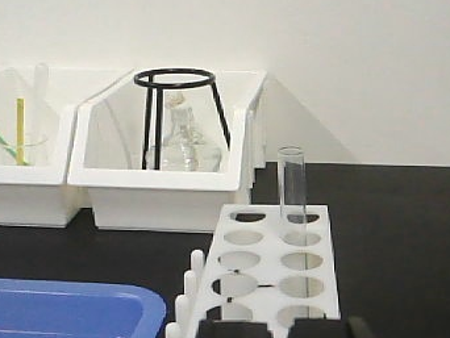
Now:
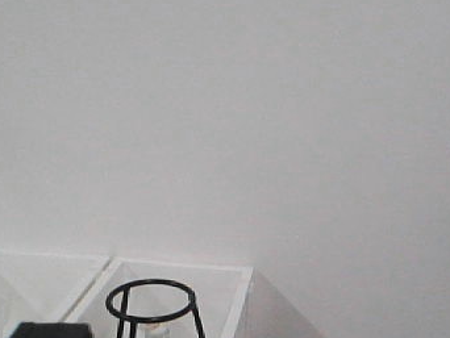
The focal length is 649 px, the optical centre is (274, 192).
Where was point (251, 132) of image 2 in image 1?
out of view
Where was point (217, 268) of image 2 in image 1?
[234, 73]
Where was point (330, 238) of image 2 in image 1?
[339, 37]
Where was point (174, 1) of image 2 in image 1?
out of view
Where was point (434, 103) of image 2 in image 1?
out of view
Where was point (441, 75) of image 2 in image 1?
out of view
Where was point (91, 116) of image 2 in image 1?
out of view
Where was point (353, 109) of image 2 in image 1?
out of view
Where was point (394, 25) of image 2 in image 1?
out of view
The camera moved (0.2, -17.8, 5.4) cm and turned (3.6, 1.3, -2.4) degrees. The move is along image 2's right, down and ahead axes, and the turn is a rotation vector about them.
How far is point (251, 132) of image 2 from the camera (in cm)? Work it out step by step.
Same point in image 1: out of view, so can't triangulate
Estimated depth ≈ 66.9 cm
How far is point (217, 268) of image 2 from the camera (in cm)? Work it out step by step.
Same point in image 1: (234, 73)
Lens distortion: small
Without the rotation = (234, 73) rotated by (-3.6, -1.3, 2.4) degrees = (224, 113)
Parallax in y = 113 - 268 = -155 px
Pixels from centre = 113 - 192 = -79 px
Depth = (focal length * move down - pixels from centre * move ahead) / parallax = (649 * (-17.8) - (-79) * 5.4) / (-155) = (-11552.2 - (-426.6)) / (-155) = -11125.6 / (-155) = 71.8 cm
